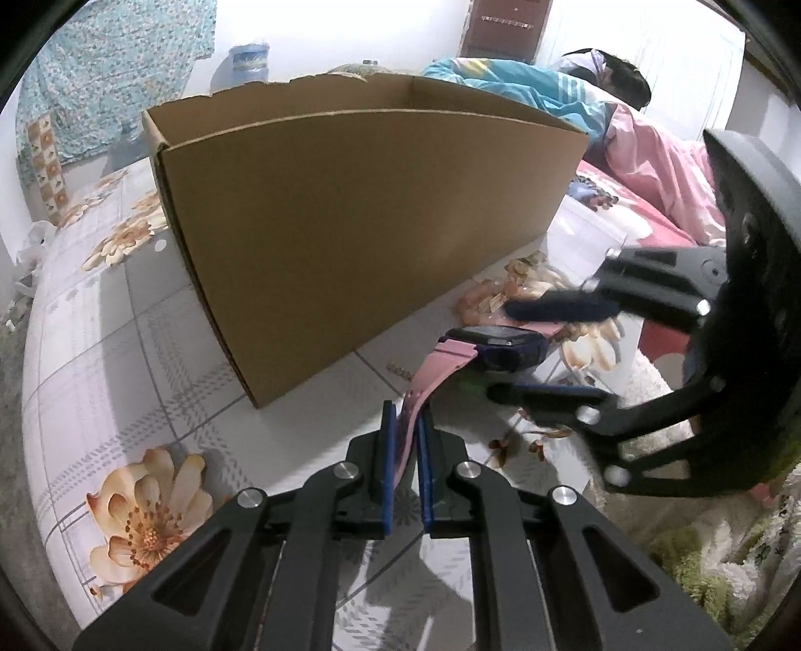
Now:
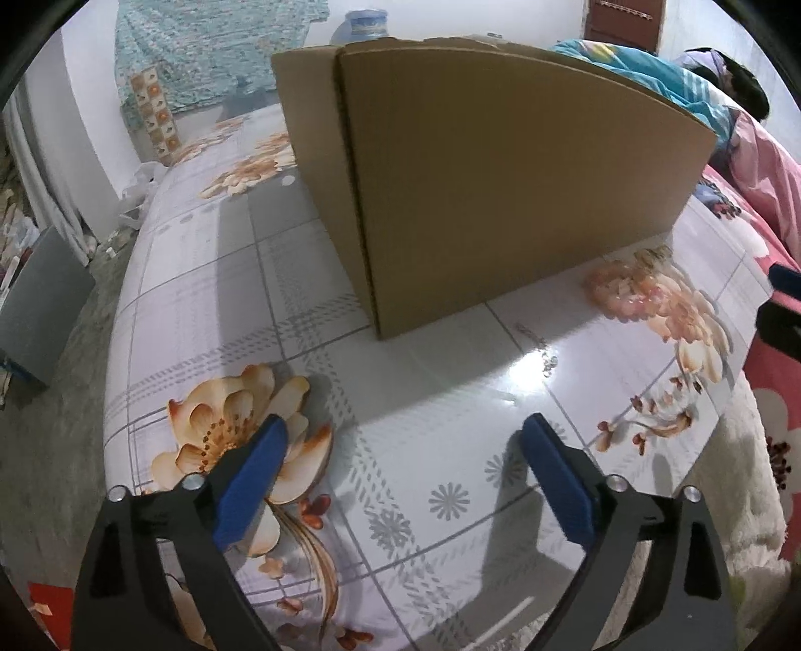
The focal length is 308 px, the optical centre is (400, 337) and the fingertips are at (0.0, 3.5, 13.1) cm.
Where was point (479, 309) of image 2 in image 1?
[350, 358]
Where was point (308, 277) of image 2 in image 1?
[185, 351]
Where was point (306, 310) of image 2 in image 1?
[189, 386]
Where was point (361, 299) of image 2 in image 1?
[234, 370]
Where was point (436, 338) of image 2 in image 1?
[312, 396]
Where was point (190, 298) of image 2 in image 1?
[85, 384]
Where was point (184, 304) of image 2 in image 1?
[80, 391]
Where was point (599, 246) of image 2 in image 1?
[468, 268]
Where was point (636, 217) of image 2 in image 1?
[505, 232]
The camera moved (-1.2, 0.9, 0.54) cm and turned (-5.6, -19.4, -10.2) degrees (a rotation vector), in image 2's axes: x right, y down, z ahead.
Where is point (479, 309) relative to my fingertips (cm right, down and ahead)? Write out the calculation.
Match in image 1: (350, 358)
Lens distortion: too large to triangulate
Estimated depth ≈ 14.6 cm
Right of the camera = (x − centre x) × depth / focal length = (479 − 400) × 14.6 / 308 = 3.7 cm
Down from the camera = (y − centre y) × depth / focal length = (309 − 337) × 14.6 / 308 = -1.3 cm
From the fingertips = (right, down, depth) − fingertips = (3.7, -1.3, 14.6) − (0.0, 3.5, 13.1) = (3.7, -4.8, 1.5) cm
Between the fingers? no
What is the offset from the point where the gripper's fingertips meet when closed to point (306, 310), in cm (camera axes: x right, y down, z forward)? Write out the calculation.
Match in image 1: (189, 386)
Lens distortion: too large to triangulate
Estimated depth ≈ 14.9 cm
Right of the camera ≈ -4.7 cm
Down from the camera ≈ -1.3 cm
From the fingertips = (right, down, depth) − fingertips = (-4.7, -1.3, 14.9) − (0.0, 3.5, 13.1) = (-4.7, -4.8, 1.8) cm
Between the fingers? no
